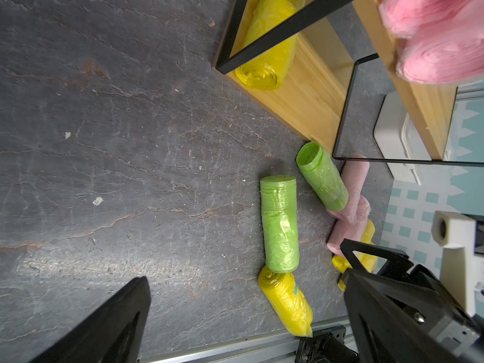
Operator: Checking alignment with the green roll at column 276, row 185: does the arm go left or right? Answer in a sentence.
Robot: To reach the green roll at column 276, row 185, the hand has to go right.
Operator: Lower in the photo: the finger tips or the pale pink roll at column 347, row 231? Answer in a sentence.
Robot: In the photo, the finger tips appear lower than the pale pink roll at column 347, row 231.
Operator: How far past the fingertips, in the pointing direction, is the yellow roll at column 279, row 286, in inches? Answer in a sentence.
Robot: The remaining forward travel before the fingers are even with the yellow roll at column 279, row 286 is 5.3 in.
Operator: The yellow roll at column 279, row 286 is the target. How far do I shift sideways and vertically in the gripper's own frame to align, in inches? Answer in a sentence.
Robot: To line the gripper up with the yellow roll at column 279, row 286 in its own frame, it should move 2.0 in right and 7.2 in down.
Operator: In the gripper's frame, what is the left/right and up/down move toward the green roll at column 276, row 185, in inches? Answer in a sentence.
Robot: To center the green roll at column 276, row 185 on the tool axis, the gripper moves 1.8 in right and 2.0 in down.
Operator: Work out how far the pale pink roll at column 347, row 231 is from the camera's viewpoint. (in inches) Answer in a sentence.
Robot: The pale pink roll at column 347, row 231 has a depth from the camera of 16.7 in.
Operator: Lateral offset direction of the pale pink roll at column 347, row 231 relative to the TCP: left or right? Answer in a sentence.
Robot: Relative to the gripper, the pale pink roll at column 347, row 231 is on the right.
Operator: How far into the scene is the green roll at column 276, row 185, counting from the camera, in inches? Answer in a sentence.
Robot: The range from the camera to the green roll at column 276, row 185 is 11.1 in.
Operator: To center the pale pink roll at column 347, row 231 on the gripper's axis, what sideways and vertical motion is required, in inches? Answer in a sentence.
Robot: In the gripper frame, pointing the fingers straight at the pale pink roll at column 347, row 231 calls for a shift of 8.5 in right and 7.9 in down.
